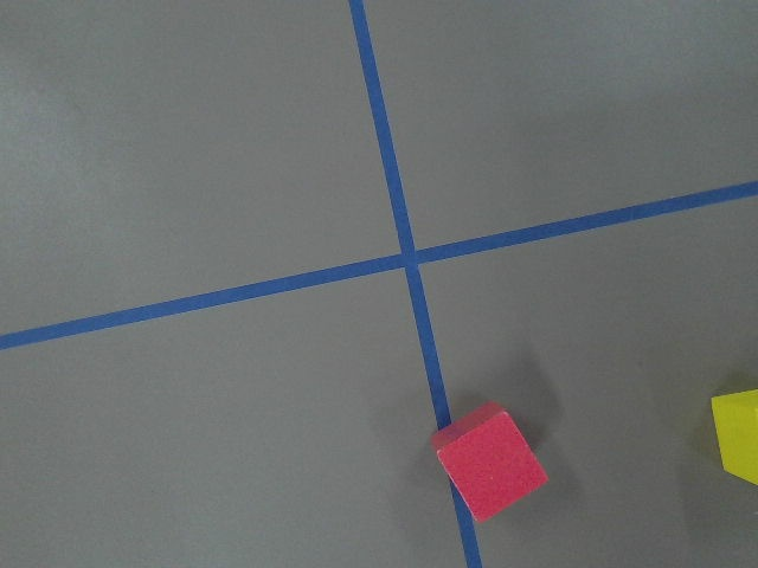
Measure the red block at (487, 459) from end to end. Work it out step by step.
Physical size ≈ 6.0 cm
Opposite edges: (462, 418), (513, 501)
Apparent size = √((513 - 462)² + (501 - 418)²) = 97 px
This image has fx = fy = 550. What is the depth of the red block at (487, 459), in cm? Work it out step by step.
Distance = focal length · physical size / apparent size = 550 · 6.0 / 97 = 34.0 cm
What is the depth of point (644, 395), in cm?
38.6
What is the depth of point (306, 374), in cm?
38.8
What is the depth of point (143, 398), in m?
0.388
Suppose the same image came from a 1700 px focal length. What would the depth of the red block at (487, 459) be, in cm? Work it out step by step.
Distance = focal length · physical size / apparent size = 1700 · 6.0 / 97 = 105.2 cm
